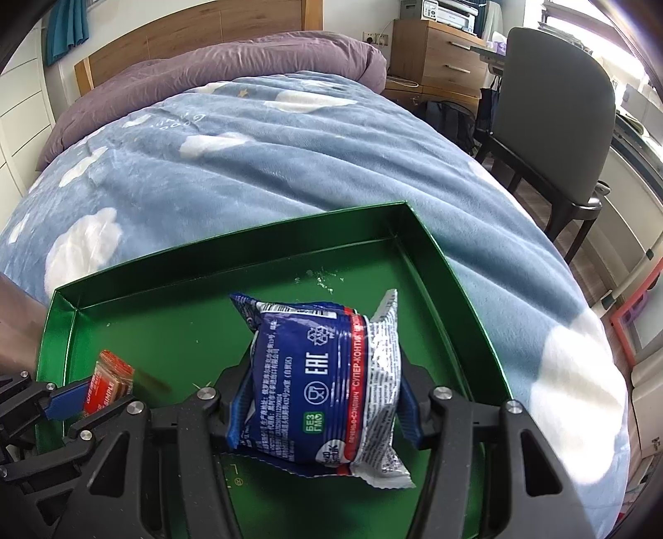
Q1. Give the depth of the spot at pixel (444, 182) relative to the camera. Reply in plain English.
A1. Close to 22.5 centimetres.

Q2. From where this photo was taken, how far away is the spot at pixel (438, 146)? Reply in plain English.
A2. It's roughly 29.0 centimetres from the lens.

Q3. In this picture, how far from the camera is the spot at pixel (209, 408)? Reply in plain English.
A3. The camera is 6.9 centimetres from the spot at pixel (209, 408).

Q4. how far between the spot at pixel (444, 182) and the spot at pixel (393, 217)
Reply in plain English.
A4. 11.0 centimetres or so.

